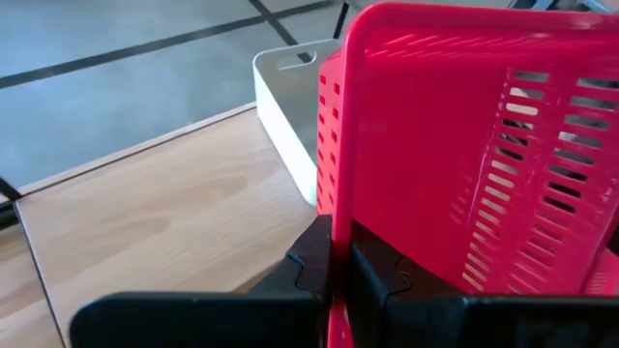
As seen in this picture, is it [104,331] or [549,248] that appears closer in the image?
[104,331]

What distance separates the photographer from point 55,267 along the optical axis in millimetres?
332

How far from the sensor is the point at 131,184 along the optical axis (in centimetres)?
39.0

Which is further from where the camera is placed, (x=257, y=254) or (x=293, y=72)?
(x=293, y=72)

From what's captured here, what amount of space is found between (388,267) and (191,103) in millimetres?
1666

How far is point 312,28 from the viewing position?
207.5 cm

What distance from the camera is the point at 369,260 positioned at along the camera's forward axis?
0.072 m

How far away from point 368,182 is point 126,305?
5.68 inches

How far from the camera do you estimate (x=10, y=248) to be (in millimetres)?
334

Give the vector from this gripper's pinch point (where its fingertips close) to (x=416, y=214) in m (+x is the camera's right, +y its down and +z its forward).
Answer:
(0.050, 0.002, 0.071)

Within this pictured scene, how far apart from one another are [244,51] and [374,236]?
1.946m

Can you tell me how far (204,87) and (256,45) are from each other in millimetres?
462

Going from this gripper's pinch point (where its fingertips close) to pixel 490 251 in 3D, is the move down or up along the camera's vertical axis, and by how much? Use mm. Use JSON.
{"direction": "down", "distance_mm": 25}

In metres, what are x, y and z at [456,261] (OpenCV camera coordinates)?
(0.090, 0.053, 0.196)

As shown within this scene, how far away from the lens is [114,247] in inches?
13.80

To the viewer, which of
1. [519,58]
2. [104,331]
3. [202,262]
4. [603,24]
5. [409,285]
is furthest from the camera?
[202,262]

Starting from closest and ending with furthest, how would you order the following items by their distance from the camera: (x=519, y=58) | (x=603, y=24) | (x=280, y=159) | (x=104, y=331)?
1. (x=104, y=331)
2. (x=603, y=24)
3. (x=519, y=58)
4. (x=280, y=159)

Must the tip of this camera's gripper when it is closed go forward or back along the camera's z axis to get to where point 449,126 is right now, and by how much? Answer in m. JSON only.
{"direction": "forward", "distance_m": 0.059}

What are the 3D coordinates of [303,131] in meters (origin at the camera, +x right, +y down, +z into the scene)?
(-0.014, -0.069, 0.477)

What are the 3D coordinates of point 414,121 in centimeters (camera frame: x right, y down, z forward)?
(5.4, -2.9, 16.4)

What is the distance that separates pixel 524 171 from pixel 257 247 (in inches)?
11.58

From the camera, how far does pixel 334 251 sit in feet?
0.277

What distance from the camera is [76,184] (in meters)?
0.378

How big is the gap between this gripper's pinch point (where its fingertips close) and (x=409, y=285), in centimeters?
5.0

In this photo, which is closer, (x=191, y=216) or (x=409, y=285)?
(x=409, y=285)

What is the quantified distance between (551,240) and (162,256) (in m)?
0.358

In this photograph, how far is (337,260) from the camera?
0.287 feet
